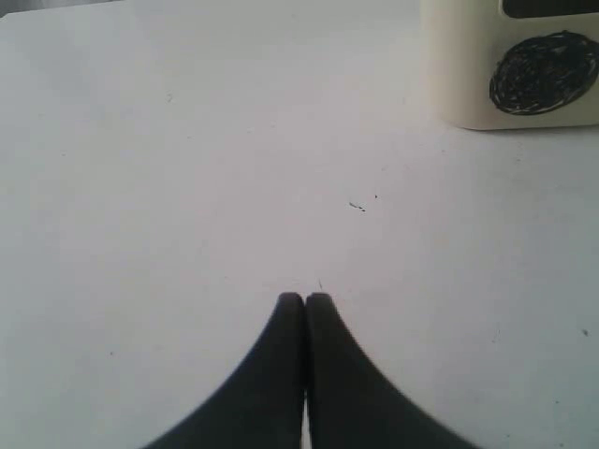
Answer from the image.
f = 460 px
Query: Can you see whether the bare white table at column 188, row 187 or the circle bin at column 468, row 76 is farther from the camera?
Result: Of the bare white table at column 188, row 187 and the circle bin at column 468, row 76, the camera is farther from the bare white table.
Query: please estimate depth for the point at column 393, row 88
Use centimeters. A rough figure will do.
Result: In camera coordinates, the point at column 393, row 88 has a depth of 28 cm.
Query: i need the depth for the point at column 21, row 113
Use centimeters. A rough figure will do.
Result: From where the picture was taken, the point at column 21, row 113 is about 32 cm away.
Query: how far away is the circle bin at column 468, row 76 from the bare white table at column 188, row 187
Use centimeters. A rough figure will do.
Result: The vector from the bare white table at column 188, row 187 to the circle bin at column 468, row 76 has a length of 15 cm.
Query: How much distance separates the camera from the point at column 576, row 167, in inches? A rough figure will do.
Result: Measured from the camera, the point at column 576, row 167 is 8 in away.
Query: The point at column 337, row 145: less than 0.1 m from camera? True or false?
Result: False
